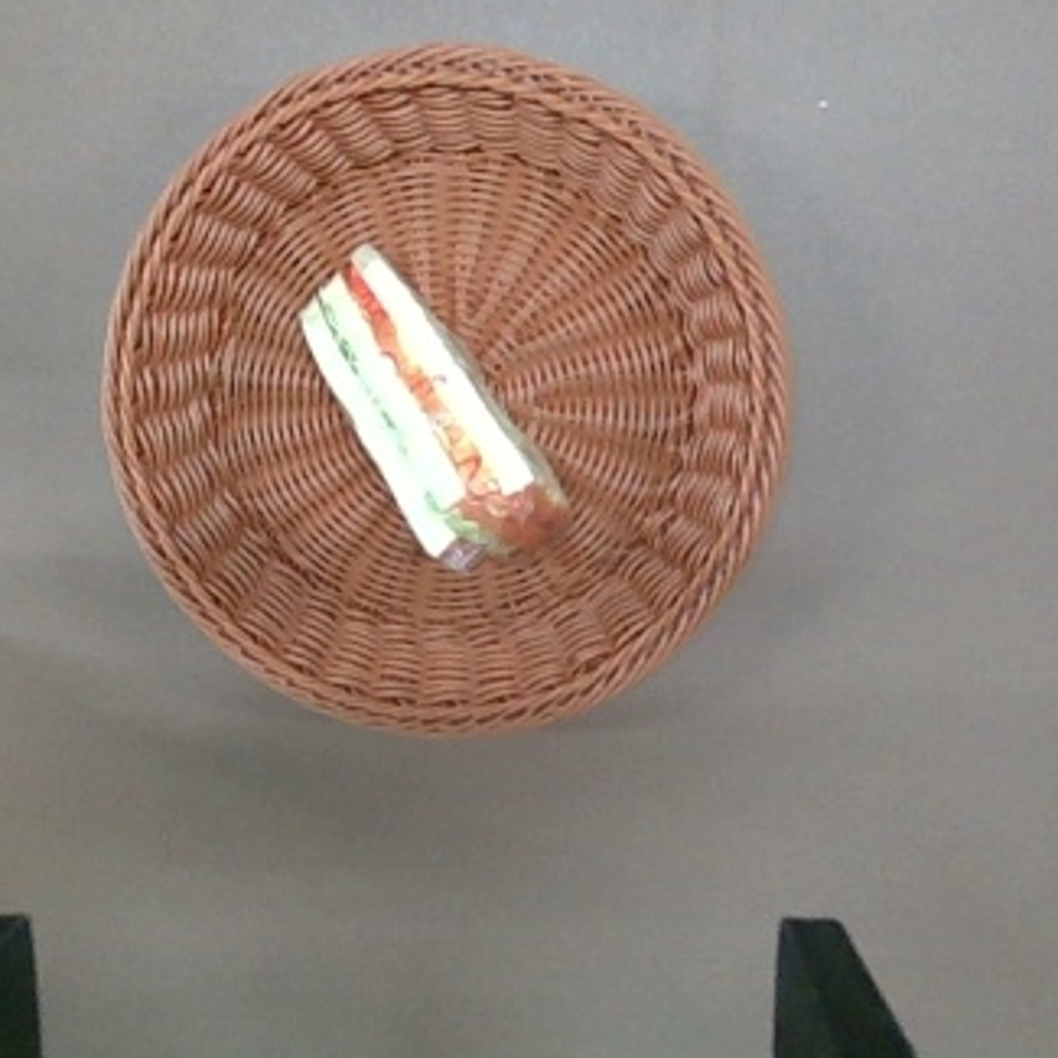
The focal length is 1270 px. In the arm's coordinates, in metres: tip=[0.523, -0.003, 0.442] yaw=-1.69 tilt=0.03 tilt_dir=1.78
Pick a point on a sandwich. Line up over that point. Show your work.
Sandwich: pixel (424, 411)
Going straight down, the gripper lands at: (500, 523)
Offset right in the picture ≈ -0.031 m
Offset up in the picture ≈ 0.041 m
Picture right, in the arm's axes = (cos(yaw), sin(yaw)) = (cos(-1.69), sin(-1.69)) = (-0.119, -0.993)
Picture up, in the arm's axes = (-sin(yaw), cos(yaw)) = (0.993, -0.119)
Move = offset right × picture right + offset up × picture up = -0.031 × (-0.119, -0.993) + 0.041 × (0.993, -0.119) = (0.044, 0.026) m
Target = tip + move = (0.523, -0.003) + (0.044, 0.026) = (0.567, 0.023) m
Distance to move = √(0.044² + 0.026²) = 0.051 m
Lined up before the move (within 0.02 m)? 0.051 ≥ 0.02, so no
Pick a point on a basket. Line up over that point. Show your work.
Basket: pixel (242, 584)
Going straight down, the gripper lands at: (500, 523)
Offset right in the picture ≈ -0.123 m
Offset up in the picture ≈ -0.043 m
Picture right, in the arm's axes = (cos(yaw), sin(yaw)) = (cos(-1.69), sin(-1.69)) = (-0.119, -0.993)
Picture up, in the arm's axes = (-sin(yaw), cos(yaw)) = (0.993, -0.119)
Move = offset right × picture right + offset up × picture up = -0.123 × (-0.119, -0.993) + (-0.043) × (0.993, -0.119) = (-0.028, 0.127) m
Target = tip + move = (0.523, -0.003) + (-0.028, 0.127) = (0.495, 0.124) m
Distance to move = √((-0.028)² + 0.127²) = 0.130 m
Lined up before the move (within 0.02 m)? 0.130 ≥ 0.02, so no
